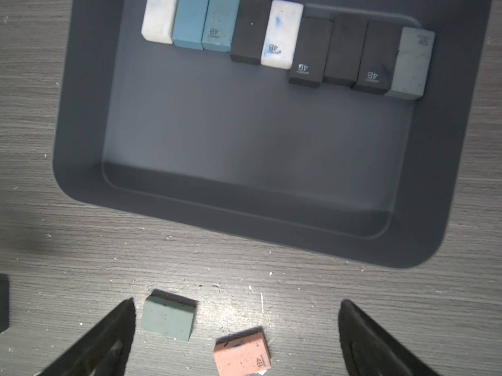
Test: the dark eraser located at (306,73) width greater than 1.3 centimeters? Reply YES or NO. YES
Distance from the dark eraser located at (306,73) to the white eraser located at (279,42)? About 3.1 centimeters apart.
